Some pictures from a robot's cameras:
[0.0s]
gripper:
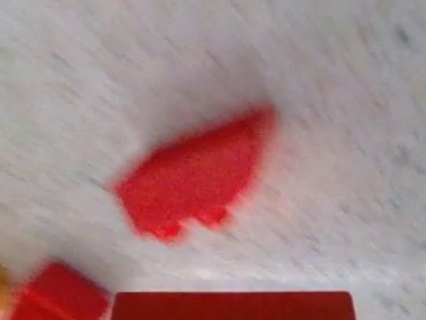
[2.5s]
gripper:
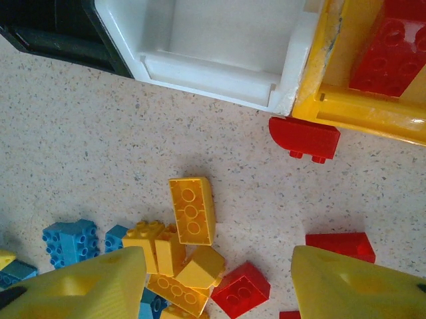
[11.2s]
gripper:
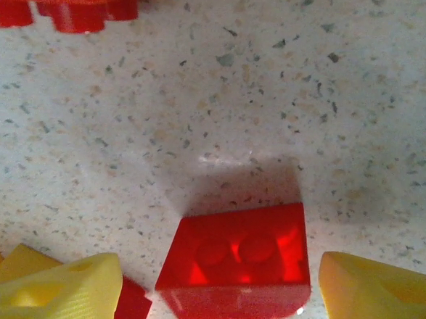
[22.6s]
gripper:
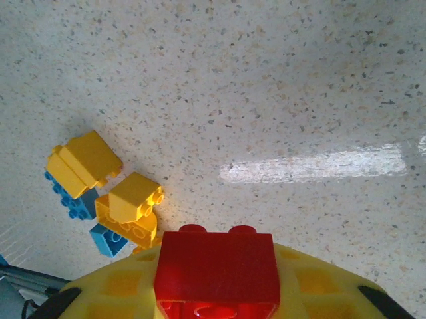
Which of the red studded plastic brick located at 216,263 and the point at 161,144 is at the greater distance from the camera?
The point at 161,144.
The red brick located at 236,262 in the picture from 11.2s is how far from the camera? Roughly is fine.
3 inches.
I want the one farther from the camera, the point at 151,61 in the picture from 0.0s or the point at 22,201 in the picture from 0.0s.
The point at 22,201 in the picture from 0.0s.
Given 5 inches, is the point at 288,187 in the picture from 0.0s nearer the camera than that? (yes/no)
No.
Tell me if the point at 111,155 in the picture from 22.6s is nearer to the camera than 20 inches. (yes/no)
Yes.
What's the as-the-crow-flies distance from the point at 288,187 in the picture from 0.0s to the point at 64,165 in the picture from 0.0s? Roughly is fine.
3 inches.
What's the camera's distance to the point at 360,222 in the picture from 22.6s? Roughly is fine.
6 inches.
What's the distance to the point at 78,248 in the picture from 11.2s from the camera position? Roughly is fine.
6 inches.
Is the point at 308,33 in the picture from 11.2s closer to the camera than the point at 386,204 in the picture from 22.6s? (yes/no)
Yes.
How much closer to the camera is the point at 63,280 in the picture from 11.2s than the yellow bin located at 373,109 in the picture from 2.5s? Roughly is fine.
3 inches.
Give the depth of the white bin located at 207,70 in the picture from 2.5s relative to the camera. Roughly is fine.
7 inches.
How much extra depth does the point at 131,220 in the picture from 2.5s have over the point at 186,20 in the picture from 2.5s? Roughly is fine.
3 inches.
